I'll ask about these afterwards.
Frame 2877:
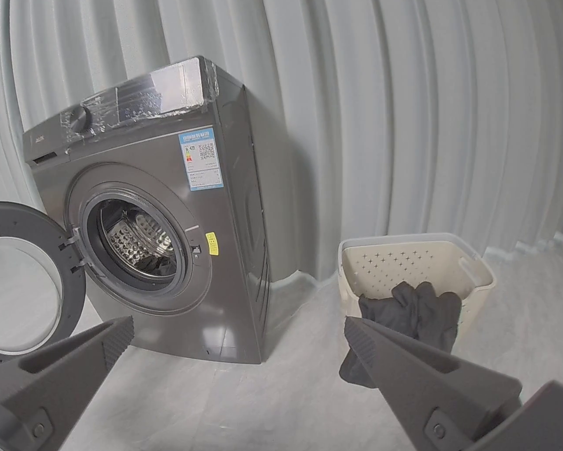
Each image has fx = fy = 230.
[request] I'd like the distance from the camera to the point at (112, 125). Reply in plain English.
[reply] About 34 centimetres.
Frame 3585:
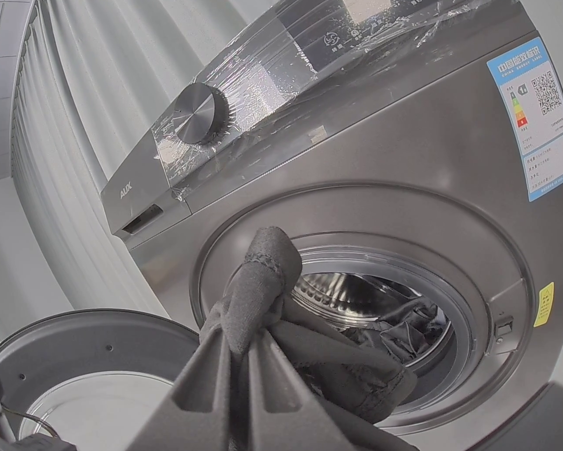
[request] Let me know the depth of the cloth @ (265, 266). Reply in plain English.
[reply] I'd estimate 9 centimetres.
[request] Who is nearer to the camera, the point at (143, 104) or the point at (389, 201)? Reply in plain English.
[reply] The closer one is the point at (389, 201).
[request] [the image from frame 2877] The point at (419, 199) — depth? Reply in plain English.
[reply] Its depth is about 84 centimetres.
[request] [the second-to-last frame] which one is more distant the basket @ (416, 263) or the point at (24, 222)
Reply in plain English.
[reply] The basket @ (416, 263) is more distant.
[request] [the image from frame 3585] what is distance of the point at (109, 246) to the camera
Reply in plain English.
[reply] The depth is 116 centimetres.
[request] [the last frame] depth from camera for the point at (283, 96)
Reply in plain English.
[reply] Around 16 centimetres.
